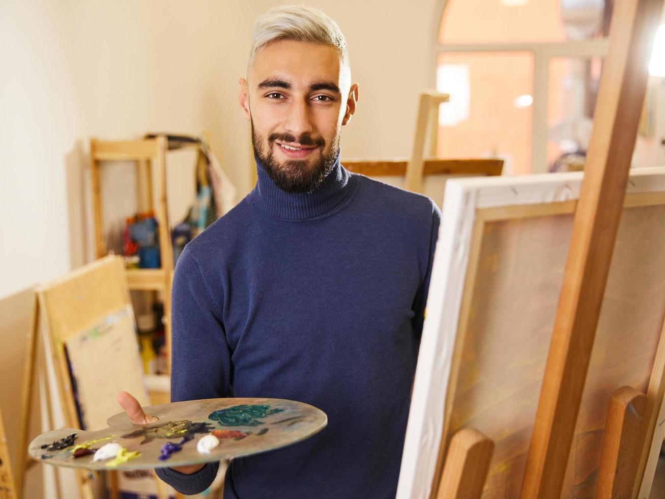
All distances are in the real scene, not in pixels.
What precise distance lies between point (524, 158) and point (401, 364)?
173 inches

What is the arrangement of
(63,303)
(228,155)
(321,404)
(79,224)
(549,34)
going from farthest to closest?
(549,34) > (228,155) > (79,224) > (63,303) > (321,404)

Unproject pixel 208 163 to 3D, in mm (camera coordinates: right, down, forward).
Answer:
(-598, -415, 3133)

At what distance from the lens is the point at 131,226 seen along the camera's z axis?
105 inches

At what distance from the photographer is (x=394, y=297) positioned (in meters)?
1.09

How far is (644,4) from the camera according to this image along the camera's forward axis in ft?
2.23

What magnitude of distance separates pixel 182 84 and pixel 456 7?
2548 mm

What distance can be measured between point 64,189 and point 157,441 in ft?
5.80

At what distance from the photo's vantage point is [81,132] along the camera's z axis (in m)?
2.40

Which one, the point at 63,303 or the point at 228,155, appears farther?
the point at 228,155

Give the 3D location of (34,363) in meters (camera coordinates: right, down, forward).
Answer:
(-0.89, 0.34, 1.93)

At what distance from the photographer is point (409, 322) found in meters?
1.12

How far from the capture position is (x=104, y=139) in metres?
2.58

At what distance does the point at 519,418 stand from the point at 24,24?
6.31 ft

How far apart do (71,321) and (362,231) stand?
1211 millimetres

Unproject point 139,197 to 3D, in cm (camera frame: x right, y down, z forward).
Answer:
(-88, -24, 295)

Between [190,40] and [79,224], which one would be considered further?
[190,40]

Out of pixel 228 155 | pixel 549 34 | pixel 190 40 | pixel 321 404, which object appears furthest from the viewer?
pixel 549 34

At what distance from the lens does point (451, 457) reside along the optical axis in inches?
30.4

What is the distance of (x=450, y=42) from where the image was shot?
503 centimetres

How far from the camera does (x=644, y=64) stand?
70cm

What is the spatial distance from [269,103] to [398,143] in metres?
4.05

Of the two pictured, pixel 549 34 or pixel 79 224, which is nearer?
pixel 79 224
